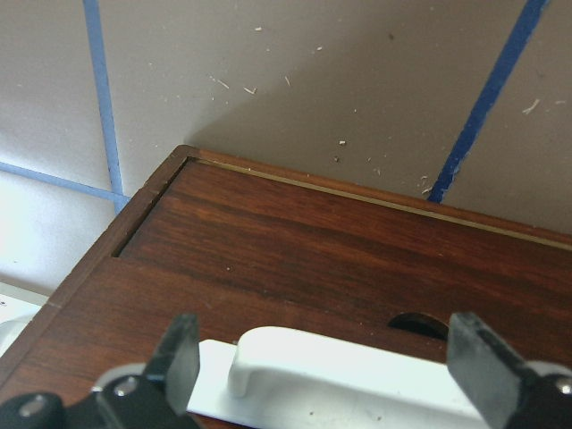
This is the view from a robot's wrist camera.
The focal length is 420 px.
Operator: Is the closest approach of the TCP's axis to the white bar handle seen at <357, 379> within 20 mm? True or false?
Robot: false
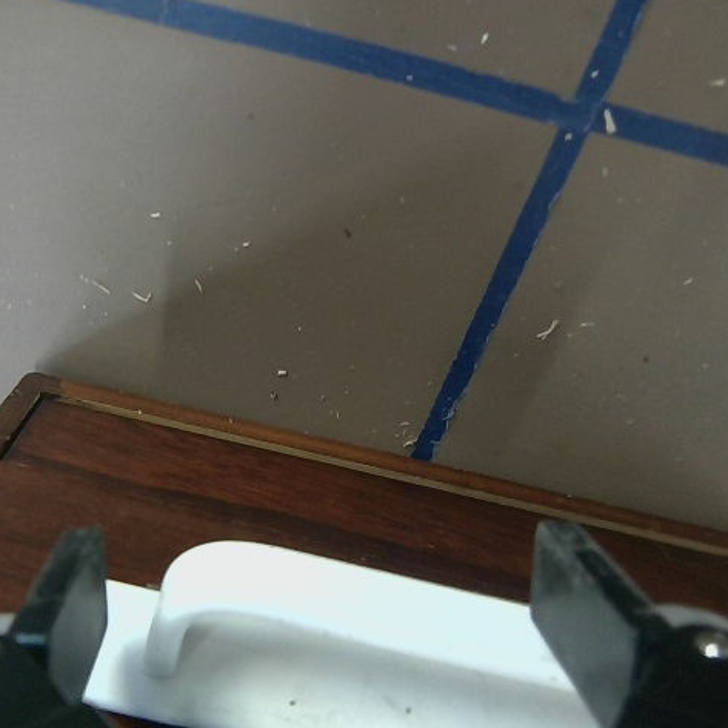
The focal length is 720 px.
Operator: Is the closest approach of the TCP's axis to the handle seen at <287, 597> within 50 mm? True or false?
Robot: true
